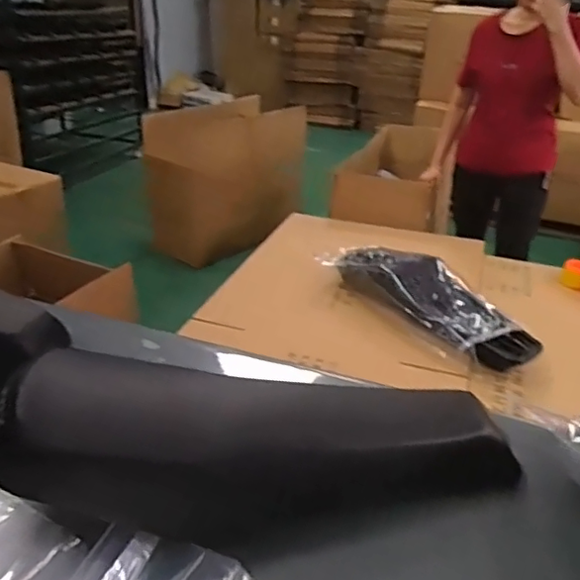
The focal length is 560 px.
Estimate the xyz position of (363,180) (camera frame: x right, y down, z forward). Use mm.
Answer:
(259, -386, 1955)

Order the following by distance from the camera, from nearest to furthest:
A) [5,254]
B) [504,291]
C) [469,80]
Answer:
[5,254] → [504,291] → [469,80]

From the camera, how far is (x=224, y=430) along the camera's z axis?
687 millimetres

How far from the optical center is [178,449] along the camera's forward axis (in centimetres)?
65.7

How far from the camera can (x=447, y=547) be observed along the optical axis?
0.615 metres

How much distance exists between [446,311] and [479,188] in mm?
807

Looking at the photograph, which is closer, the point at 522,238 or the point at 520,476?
the point at 520,476

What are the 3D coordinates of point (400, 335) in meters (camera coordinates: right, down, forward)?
(0.271, 0.108, 1.381)

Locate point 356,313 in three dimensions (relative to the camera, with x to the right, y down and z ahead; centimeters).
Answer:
(17.6, 5.9, 148.3)

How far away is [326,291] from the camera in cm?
154.6

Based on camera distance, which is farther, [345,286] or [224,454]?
[345,286]

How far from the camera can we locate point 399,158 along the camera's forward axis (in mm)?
2548

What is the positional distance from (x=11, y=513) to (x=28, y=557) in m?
0.069

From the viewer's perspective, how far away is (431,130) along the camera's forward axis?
96.92 inches

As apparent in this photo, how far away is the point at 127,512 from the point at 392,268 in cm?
94.3

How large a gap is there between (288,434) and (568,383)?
0.813 meters

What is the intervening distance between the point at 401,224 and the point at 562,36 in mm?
747

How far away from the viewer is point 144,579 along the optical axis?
0.572 m

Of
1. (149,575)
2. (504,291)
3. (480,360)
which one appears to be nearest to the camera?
(149,575)

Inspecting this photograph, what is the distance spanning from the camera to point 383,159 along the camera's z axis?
2575 millimetres

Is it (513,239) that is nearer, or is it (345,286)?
(345,286)

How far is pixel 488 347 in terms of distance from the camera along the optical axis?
48.84 inches

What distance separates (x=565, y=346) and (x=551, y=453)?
74.0cm
